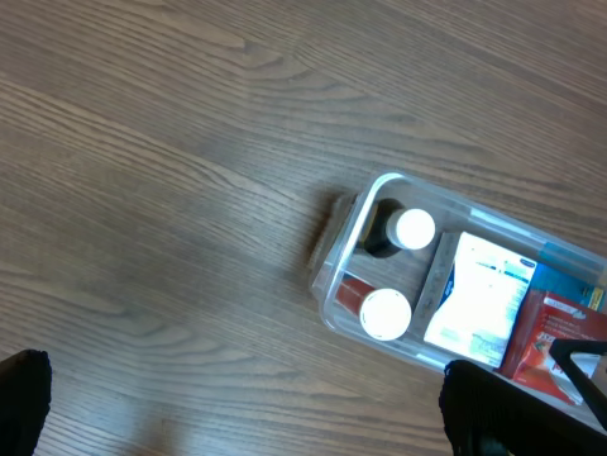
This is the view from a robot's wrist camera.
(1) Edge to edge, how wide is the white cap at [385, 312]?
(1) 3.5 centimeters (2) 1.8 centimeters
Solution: 1
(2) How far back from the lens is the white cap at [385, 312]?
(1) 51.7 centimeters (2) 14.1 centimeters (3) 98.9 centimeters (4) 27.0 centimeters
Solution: 4
